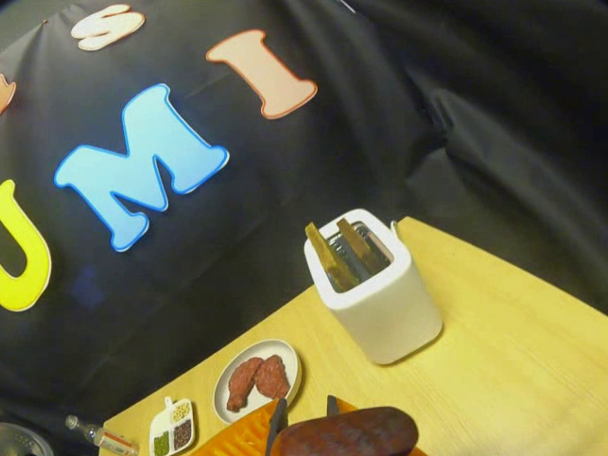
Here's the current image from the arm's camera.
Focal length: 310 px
Taking point column 565, row 300 as the reference, how far behind it is point column 114, row 412 in depth?
~37.4 cm
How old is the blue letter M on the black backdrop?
I can't tell its age from the photo.
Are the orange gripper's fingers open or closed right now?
They are at least partly open, with a gap between the two tips.
What's the range from the camera to point column 120, row 447?
~42.3 cm
is the spot @ column 342, row 449 further away than 10 cm from cam
no
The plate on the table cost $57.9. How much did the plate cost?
$57.9
Depth of point column 251, row 245 from the viewer?
~72.0 cm
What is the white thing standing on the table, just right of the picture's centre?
A toaster with bread-like slices in it
